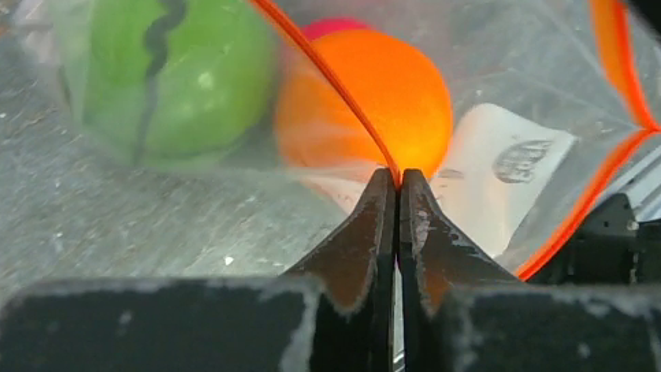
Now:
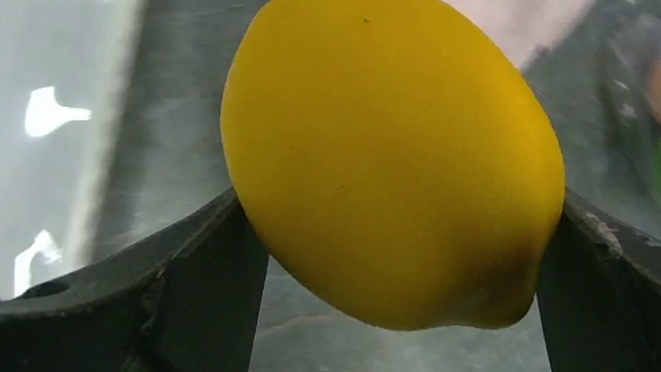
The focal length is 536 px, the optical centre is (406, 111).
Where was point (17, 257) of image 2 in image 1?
out of view
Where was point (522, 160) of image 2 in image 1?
moved
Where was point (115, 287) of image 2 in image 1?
on the gripper
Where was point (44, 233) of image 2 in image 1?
out of view
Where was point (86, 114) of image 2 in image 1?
out of view
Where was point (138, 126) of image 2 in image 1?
out of view
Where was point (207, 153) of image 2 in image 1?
out of view
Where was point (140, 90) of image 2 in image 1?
out of view
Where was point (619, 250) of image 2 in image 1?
on the gripper
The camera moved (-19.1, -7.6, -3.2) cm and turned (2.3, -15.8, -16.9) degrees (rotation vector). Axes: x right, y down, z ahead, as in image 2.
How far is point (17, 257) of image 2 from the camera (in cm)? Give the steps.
In image 1: out of view, so can't triangulate
Depth by eye ~ 26.2 cm
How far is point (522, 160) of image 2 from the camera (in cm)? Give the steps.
In image 1: it moved, so can't triangulate
Depth by eye ~ 10.3 cm
